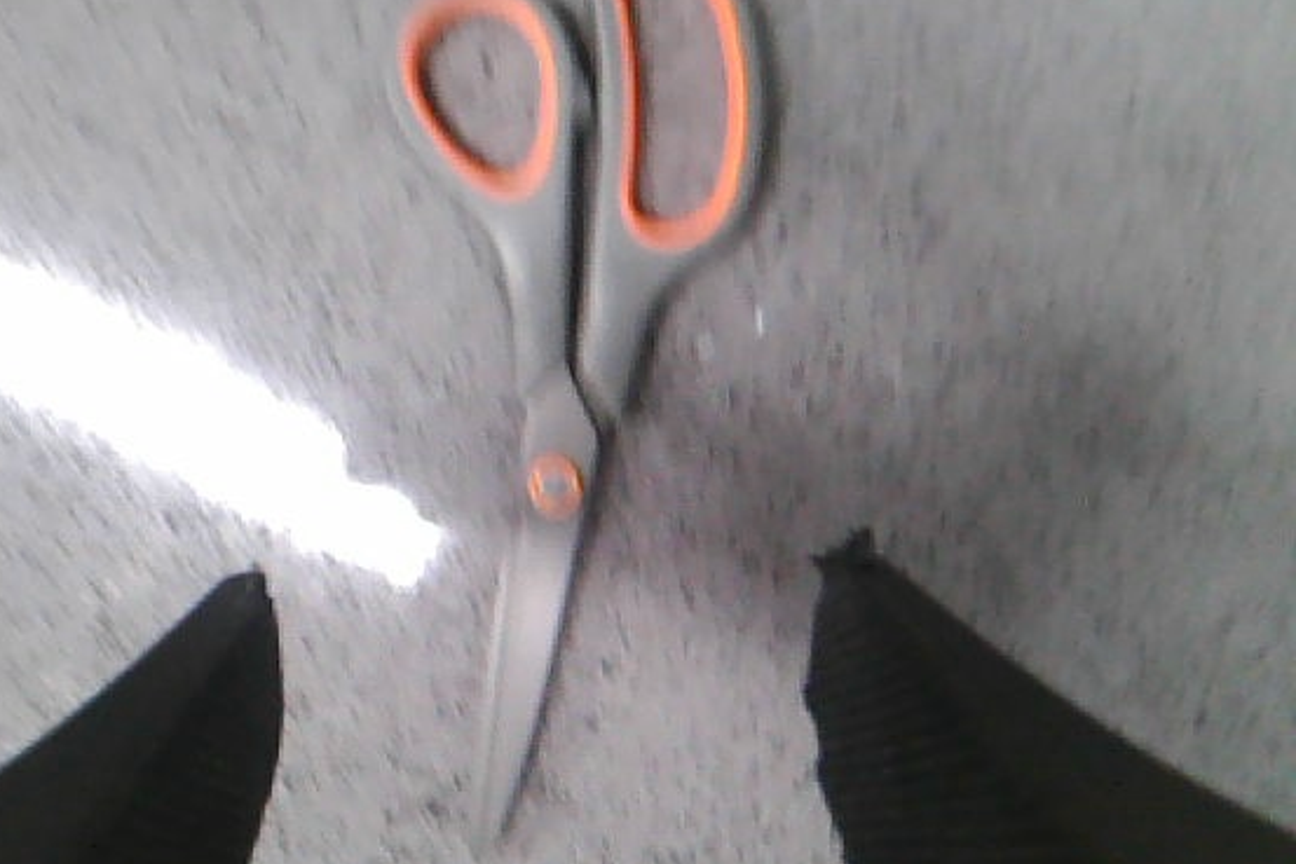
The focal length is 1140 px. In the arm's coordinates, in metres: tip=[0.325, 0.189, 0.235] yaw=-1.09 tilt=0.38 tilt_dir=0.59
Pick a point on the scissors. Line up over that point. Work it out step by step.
Scissors: at (575, 371)
Spot straight below the gripper: (581, 504)
Gap right in the picture ≈ -0.001 m
Gap up in the picture ≈ 0.026 m
Picture right, in the arm's axes = (cos(yaw), sin(yaw)) = (cos(-1.09), sin(-1.09)) = (0.462, -0.887)
Picture up, in the arm's axes = (-sin(yaw), cos(yaw)) = (0.887, 0.462)
Move = gap right × picture right + gap up × picture up = -0.001 × (0.462, -0.887) + 0.026 × (0.887, 0.462) = (0.023, 0.013) m
Goal = tip + move = (0.325, 0.189) + (0.023, 0.013) = (0.348, 0.202) m
Length of the move = √(0.023² + 0.013²) = 0.026 m
Already lined up (within 0.02 m)? 0.026 ≥ 0.02, so no
